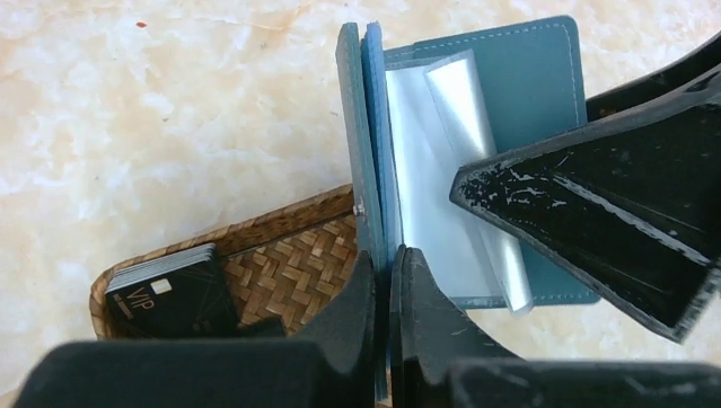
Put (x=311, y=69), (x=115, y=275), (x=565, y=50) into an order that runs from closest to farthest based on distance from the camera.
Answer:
1. (x=565, y=50)
2. (x=115, y=275)
3. (x=311, y=69)

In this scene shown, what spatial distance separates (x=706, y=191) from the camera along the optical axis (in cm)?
12.0

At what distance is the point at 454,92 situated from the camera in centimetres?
16.4

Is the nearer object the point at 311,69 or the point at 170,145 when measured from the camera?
the point at 170,145

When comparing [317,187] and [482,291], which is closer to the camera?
[482,291]

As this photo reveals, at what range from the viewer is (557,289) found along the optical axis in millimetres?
175

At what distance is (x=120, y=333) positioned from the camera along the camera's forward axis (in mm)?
281

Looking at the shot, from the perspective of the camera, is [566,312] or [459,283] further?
[566,312]

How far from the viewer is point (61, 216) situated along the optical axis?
34.6 cm

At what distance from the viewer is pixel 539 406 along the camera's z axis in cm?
3.1

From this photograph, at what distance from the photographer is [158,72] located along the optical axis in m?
0.390

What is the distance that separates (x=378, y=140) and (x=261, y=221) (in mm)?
176

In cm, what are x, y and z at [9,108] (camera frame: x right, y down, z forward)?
(-25.1, -6.8, 36.3)

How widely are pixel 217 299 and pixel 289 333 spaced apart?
0.065 meters

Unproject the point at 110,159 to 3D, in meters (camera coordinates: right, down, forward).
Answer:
(-0.181, -0.032, 0.364)

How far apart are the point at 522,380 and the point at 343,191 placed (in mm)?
271

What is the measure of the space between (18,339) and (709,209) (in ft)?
1.231

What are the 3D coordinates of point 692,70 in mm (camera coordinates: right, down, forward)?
(126, -51, 175)

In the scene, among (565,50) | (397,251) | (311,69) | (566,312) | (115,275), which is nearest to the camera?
(397,251)

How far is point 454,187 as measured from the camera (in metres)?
0.166

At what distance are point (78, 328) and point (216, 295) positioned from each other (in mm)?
103

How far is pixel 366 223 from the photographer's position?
0.134m

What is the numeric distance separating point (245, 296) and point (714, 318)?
0.400 metres
